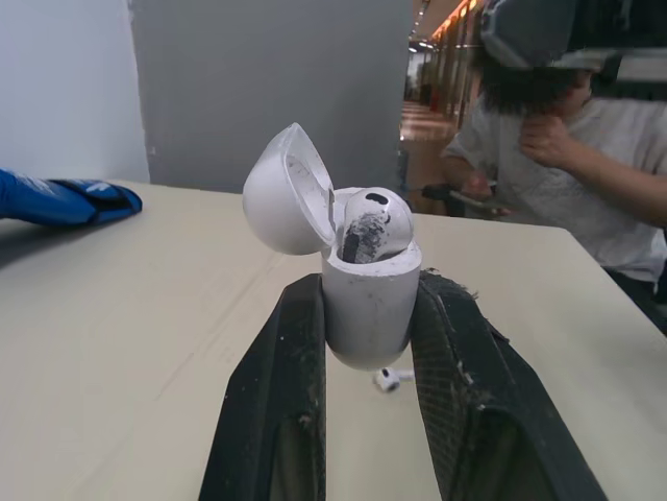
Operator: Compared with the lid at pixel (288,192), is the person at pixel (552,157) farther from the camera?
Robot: Yep
